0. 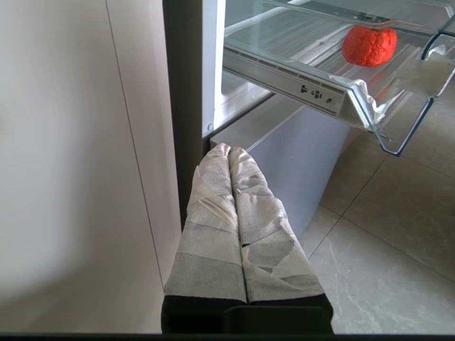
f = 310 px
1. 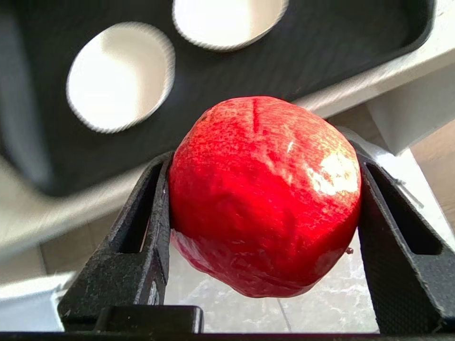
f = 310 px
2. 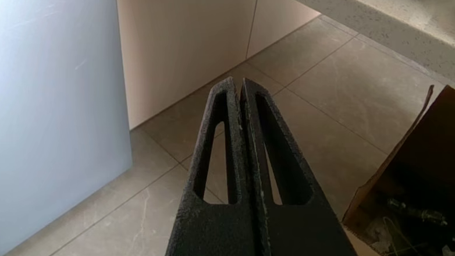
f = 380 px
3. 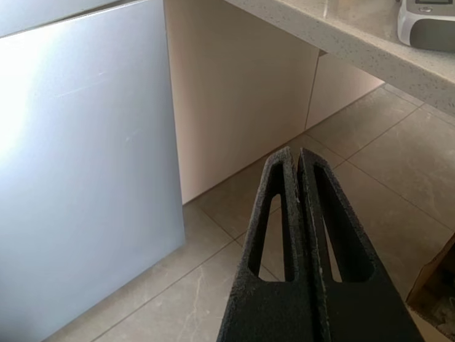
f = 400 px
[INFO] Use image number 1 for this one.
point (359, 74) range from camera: 0.27m
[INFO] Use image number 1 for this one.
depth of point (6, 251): 0.33m
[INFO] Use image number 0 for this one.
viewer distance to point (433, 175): 1.44m
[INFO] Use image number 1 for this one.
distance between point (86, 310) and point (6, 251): 0.34m
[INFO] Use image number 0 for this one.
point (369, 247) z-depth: 1.19m
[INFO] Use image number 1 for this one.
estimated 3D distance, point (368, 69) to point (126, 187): 0.26m
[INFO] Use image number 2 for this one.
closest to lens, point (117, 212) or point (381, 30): point (381, 30)
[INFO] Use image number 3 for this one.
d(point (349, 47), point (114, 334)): 0.88m
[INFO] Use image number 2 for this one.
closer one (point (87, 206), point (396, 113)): point (87, 206)
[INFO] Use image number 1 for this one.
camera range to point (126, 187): 0.31m
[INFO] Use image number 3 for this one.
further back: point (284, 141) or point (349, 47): point (284, 141)
